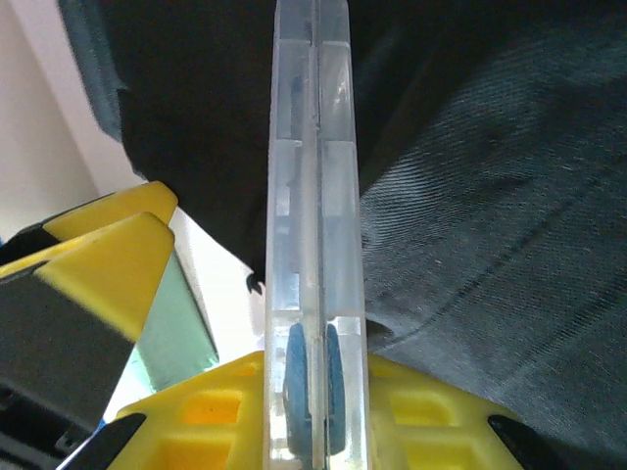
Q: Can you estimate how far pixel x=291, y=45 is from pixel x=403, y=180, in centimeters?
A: 6.4 centimeters
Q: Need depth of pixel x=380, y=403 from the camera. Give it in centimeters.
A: 7.0 centimeters
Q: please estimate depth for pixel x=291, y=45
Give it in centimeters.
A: 8.8 centimeters
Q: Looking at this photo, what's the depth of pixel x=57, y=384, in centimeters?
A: 11.5 centimeters
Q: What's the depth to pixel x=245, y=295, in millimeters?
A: 375 millimeters
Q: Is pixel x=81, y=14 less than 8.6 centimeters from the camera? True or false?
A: false
